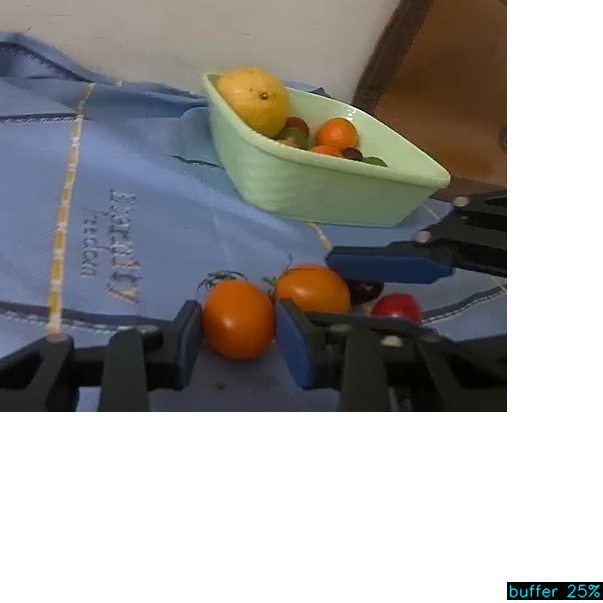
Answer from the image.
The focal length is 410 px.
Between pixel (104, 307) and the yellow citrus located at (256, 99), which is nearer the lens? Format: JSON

{"estimate": "pixel (104, 307)"}

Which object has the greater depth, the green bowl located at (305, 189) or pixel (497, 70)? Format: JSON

{"estimate": "pixel (497, 70)"}

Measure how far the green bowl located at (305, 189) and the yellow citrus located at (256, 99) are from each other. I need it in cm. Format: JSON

{"estimate_cm": 10.0}

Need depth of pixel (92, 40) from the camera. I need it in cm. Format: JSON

{"estimate_cm": 32.4}

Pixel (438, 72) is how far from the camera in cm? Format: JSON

{"estimate_cm": 45.8}

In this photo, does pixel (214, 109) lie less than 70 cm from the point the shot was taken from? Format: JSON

{"estimate": true}

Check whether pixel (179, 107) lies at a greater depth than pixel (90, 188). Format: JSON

{"estimate": true}

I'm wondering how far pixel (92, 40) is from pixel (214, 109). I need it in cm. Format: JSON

{"estimate_cm": 14.1}

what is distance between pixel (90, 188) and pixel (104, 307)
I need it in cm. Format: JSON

{"estimate_cm": 8.6}

